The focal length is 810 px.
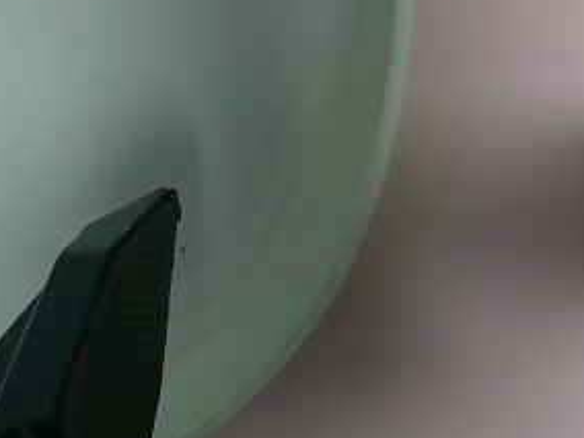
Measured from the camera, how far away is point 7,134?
0.166 meters

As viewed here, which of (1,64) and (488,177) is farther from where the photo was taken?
(1,64)

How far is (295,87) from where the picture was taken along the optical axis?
14.3cm

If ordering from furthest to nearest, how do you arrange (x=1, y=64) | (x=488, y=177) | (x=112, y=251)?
(x=1, y=64) > (x=488, y=177) > (x=112, y=251)

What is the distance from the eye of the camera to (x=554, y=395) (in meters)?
0.142

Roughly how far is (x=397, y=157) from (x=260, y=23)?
34mm

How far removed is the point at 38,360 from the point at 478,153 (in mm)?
78

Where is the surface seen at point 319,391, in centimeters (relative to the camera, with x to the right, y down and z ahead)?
(0.6, 3.3, 15.7)

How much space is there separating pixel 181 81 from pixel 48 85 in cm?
2.9

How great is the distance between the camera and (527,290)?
13.8cm

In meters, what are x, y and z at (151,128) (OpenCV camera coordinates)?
(-0.026, -0.017, 0.154)

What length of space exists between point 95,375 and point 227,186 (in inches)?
2.51

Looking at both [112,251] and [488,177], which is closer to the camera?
[112,251]

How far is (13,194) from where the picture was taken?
0.555 ft

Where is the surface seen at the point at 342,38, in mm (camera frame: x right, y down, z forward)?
(9, -31, 137)

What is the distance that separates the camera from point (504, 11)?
0.414 ft

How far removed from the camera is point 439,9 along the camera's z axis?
13.0 cm

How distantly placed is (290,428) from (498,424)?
0.041 meters

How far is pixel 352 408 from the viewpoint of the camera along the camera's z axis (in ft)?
0.514

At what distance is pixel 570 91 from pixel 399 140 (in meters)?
0.030

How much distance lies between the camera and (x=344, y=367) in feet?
0.508

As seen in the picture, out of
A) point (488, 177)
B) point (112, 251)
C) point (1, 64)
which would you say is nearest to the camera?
point (112, 251)

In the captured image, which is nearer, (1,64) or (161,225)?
(161,225)
